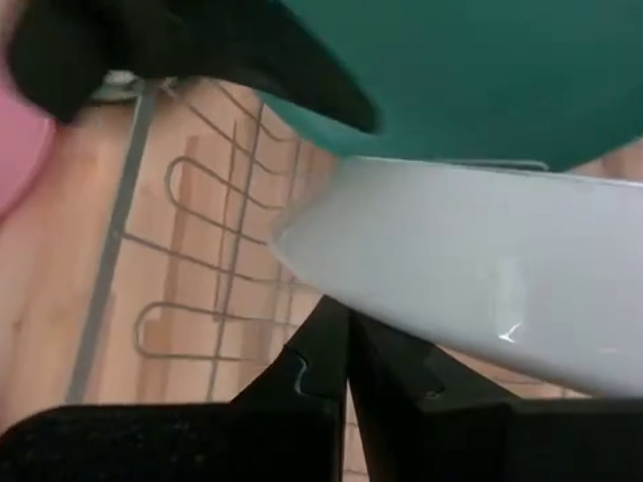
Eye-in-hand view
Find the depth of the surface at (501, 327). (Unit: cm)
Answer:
7.5 centimeters
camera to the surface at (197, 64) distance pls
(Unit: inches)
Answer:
4.7 inches
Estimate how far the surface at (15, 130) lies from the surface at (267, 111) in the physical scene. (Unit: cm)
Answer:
26.3 centimeters
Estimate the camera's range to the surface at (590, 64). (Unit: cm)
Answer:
20.2 centimeters
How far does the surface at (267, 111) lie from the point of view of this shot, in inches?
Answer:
14.3 inches
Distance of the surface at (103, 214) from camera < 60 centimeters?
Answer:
yes
